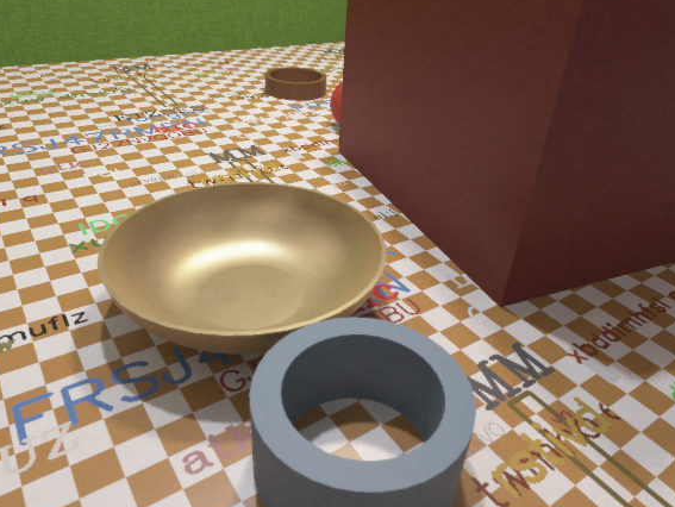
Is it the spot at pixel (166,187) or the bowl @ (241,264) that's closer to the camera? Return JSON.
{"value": "bowl @ (241,264)"}
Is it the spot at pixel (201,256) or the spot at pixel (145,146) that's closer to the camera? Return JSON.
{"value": "spot at pixel (201,256)"}
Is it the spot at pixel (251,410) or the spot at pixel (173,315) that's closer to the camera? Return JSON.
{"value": "spot at pixel (251,410)"}
